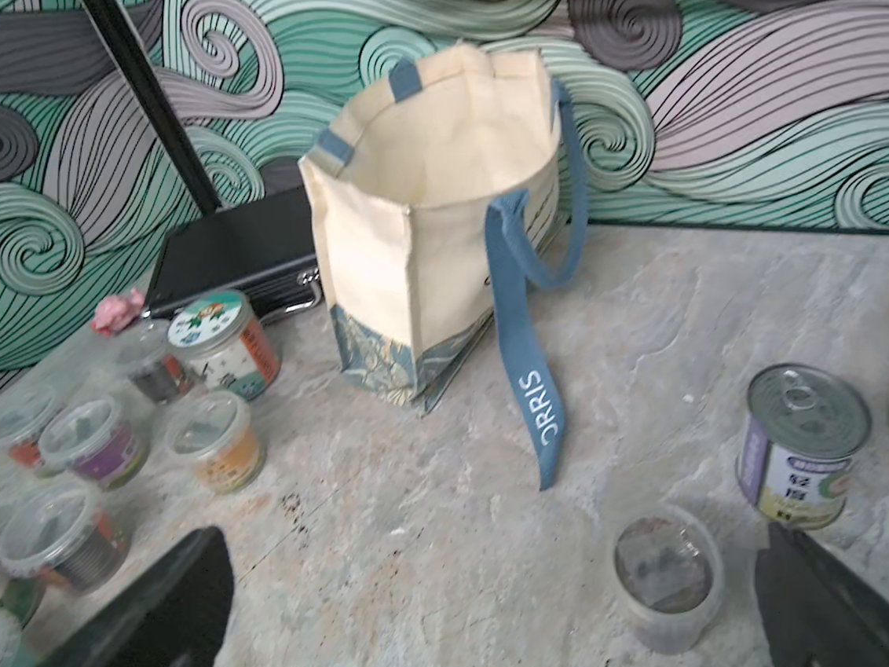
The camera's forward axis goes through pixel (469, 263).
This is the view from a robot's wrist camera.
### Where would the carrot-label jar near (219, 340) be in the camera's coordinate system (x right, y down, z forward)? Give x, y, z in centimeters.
(-27.7, 7.7, 53.7)

